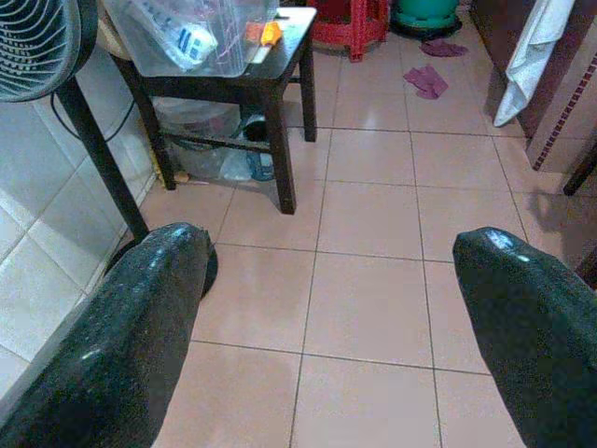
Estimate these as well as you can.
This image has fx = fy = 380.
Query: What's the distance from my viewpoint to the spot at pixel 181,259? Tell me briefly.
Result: About 8 cm.
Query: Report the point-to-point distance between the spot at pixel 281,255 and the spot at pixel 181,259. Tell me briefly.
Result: About 91 cm, straight-line.
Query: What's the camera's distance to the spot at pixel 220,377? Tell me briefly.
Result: Depth: 81 cm.
